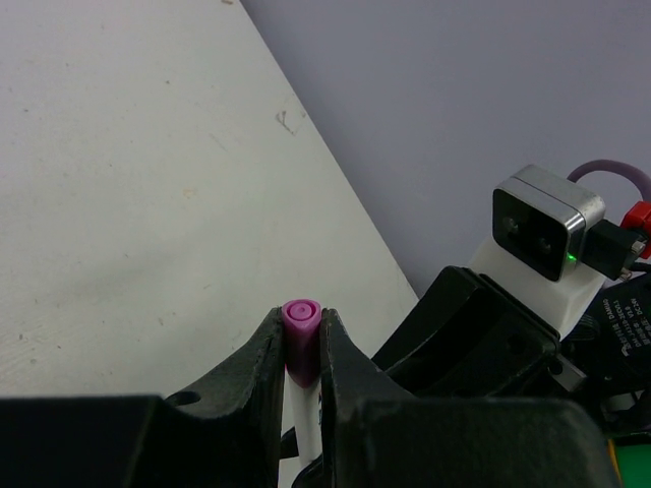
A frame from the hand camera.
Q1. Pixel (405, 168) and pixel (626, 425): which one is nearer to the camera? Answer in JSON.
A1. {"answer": "pixel (626, 425)"}

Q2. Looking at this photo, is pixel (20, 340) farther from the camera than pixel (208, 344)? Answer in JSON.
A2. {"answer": false}

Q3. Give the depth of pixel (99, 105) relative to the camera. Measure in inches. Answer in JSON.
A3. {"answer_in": 15.4}

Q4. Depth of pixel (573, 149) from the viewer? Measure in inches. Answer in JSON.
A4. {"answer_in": 24.0}

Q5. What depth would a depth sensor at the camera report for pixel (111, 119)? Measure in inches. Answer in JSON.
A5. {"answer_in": 15.5}

